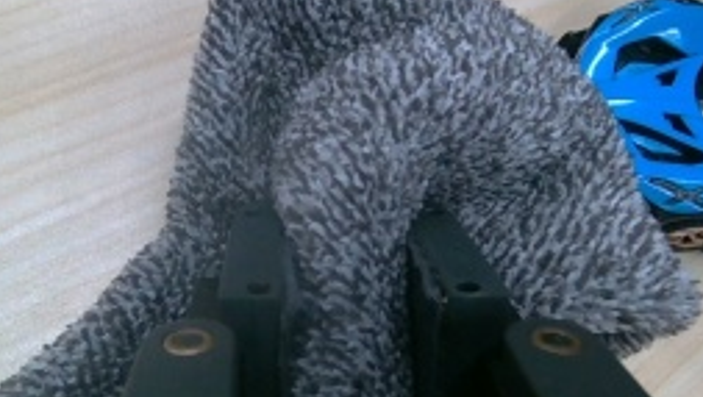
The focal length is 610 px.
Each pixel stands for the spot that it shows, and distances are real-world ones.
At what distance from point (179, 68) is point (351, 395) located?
3.89 inches

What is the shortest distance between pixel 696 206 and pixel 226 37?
0.12m

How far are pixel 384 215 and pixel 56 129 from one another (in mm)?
85

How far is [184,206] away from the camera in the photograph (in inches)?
4.52

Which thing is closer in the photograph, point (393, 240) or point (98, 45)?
point (393, 240)

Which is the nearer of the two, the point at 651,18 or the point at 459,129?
the point at 459,129

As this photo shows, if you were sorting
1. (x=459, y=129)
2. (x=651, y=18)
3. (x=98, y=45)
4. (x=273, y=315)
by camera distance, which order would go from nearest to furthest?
(x=273, y=315), (x=459, y=129), (x=98, y=45), (x=651, y=18)

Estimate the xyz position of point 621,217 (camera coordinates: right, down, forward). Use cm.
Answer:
(4.3, 0.3, 10.2)

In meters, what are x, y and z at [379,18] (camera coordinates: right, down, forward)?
(0.004, -0.030, 0.101)

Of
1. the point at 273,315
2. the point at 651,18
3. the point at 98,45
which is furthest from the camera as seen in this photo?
the point at 651,18

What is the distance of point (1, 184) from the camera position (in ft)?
0.40

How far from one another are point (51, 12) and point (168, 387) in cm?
11.7

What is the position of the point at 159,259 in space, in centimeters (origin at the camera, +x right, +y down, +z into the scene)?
(-3.5, 1.1, 10.7)

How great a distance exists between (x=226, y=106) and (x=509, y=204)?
5.5 cm

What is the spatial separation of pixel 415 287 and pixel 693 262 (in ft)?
0.40

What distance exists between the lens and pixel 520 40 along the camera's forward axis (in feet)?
0.34

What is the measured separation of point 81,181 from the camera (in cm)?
12.8

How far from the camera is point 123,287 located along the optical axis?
0.331 feet

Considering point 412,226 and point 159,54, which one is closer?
point 412,226

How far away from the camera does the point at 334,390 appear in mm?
80

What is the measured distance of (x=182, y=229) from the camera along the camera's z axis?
11.3cm

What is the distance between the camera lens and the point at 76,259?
0.12m

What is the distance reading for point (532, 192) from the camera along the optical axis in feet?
0.34
